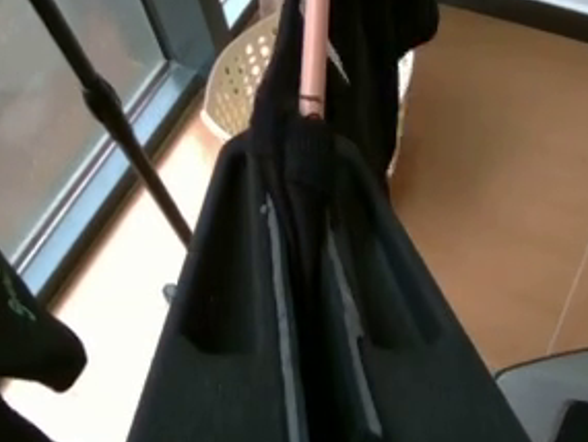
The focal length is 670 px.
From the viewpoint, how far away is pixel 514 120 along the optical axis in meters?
1.555

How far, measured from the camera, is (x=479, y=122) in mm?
1566

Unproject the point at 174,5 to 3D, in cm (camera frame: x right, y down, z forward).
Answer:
(-27.4, -49.2, 147.6)

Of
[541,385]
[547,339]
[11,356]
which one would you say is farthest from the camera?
[547,339]

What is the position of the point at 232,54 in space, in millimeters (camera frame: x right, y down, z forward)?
(-132, -347, 1367)

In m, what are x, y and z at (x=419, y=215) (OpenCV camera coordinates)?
(0.266, -0.015, 1.479)

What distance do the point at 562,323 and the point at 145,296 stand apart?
0.855 meters

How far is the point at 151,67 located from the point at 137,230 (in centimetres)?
43.4

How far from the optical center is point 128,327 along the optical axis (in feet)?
4.784

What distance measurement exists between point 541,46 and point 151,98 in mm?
969

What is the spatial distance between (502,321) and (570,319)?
12.3 centimetres

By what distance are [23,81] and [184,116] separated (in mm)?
472

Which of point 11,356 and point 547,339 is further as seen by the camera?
point 547,339

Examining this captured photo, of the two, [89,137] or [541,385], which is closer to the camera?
[541,385]

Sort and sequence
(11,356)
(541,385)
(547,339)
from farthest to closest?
1. (547,339)
2. (541,385)
3. (11,356)

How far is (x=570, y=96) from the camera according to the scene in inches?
61.43

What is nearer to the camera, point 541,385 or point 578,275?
point 541,385

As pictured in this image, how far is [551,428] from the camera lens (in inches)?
40.04

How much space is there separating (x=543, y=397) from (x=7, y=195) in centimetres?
113.3

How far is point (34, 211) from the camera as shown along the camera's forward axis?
5.089ft

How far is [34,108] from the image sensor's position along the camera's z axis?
140.0cm

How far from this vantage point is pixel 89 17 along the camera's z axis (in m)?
1.416

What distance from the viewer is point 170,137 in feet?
5.547
